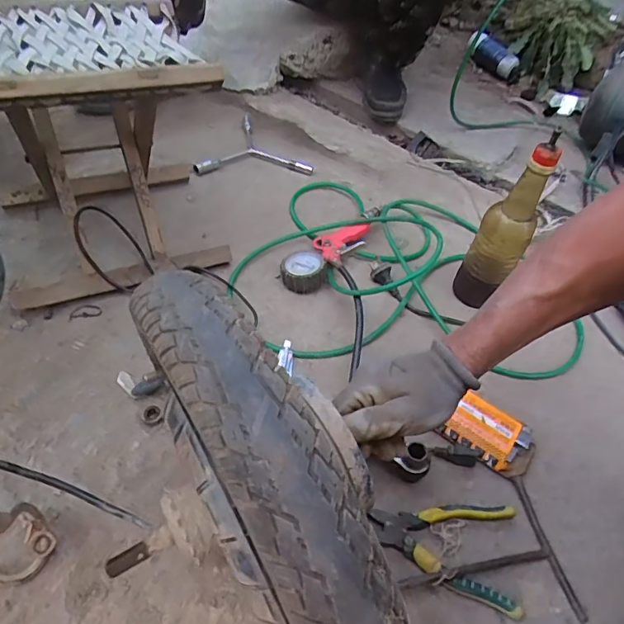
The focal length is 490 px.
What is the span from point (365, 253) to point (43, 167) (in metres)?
0.500

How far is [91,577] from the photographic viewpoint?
49.3 centimetres

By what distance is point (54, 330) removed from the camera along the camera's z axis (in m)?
0.694

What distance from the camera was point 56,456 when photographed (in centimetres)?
56.9

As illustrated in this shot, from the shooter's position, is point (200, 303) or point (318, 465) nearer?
point (318, 465)

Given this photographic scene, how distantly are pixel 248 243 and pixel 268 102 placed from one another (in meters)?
0.470

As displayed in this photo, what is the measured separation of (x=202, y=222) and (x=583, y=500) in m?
0.734

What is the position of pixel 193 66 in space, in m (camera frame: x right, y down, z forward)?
(-0.139, -0.289, 0.581)

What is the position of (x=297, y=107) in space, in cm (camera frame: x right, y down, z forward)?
(-3.5, -49.4, 119.4)

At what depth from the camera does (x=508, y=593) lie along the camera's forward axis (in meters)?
0.530

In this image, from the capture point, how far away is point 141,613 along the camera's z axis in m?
0.478

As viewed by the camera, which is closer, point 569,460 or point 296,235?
point 569,460

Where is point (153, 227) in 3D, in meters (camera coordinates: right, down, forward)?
(-0.240, -0.128, 0.745)

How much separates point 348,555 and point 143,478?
1.336ft

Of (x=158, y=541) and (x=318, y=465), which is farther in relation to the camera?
(x=158, y=541)

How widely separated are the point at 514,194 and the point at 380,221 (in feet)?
0.780

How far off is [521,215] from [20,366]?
71.2cm

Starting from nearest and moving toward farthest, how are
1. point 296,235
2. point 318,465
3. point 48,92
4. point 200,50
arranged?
1. point 318,465
2. point 48,92
3. point 296,235
4. point 200,50

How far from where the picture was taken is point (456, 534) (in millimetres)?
556

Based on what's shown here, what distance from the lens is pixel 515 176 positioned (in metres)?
1.123

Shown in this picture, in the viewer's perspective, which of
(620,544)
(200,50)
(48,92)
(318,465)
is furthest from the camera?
(200,50)

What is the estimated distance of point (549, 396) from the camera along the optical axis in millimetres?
706

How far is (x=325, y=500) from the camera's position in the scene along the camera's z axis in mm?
228
